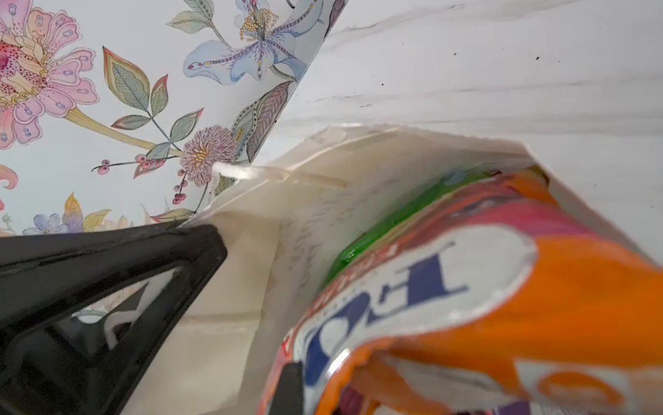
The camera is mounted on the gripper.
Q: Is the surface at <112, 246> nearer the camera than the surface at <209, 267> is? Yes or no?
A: yes
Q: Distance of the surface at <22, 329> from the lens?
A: about 104 millimetres
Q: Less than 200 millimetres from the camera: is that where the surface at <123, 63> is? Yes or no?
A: no
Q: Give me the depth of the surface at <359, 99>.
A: about 480 millimetres
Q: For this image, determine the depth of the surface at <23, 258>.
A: about 114 millimetres
